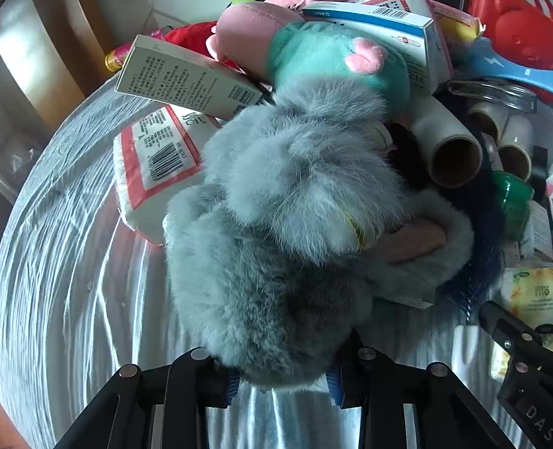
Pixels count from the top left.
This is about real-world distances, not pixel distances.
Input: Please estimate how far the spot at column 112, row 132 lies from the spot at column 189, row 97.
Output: About 0.194 metres.
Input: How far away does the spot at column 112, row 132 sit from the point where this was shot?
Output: About 0.262 metres.
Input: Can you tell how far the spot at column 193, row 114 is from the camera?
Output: About 0.170 metres.
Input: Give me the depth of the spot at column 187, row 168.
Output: About 0.139 metres.
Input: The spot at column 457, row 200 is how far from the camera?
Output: About 0.135 metres.
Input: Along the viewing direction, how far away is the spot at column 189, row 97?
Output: About 0.155 metres.
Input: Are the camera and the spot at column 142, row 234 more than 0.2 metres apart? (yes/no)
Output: No.
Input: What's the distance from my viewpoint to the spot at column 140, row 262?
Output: About 0.169 metres.
